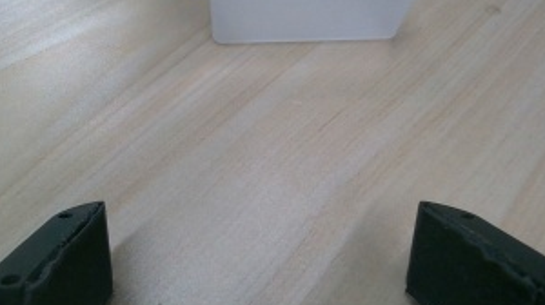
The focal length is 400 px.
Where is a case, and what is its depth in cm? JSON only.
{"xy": [309, 9], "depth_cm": 13.8}
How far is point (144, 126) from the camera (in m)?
0.129
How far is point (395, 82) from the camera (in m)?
0.139
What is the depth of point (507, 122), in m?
0.131
